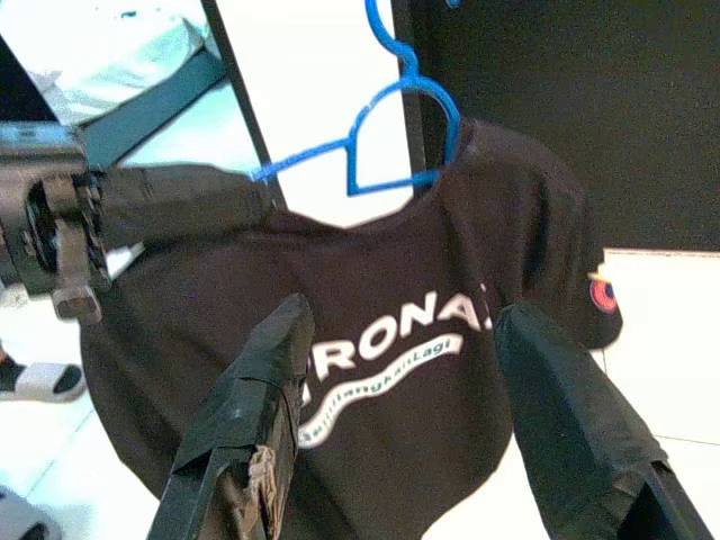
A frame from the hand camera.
- camera proximity the spot at pixel <254, 60> vs the spot at pixel <495, 296>: the spot at pixel <495, 296>
- straight-line distance the spot at pixel <614, 397> to the spot at pixel <495, 296>: 31.6 cm
- farther one between the spot at pixel <410, 290> and the spot at pixel <703, 404>: the spot at pixel <703, 404>
- Euclidean the spot at pixel <254, 60>–the spot at pixel <433, 295>: 66.7 cm
- camera-to-spot at pixel <433, 295> distance: 36.5 cm
- farther one between the spot at pixel <614, 397> and the spot at pixel <460, 297>: the spot at pixel <460, 297>
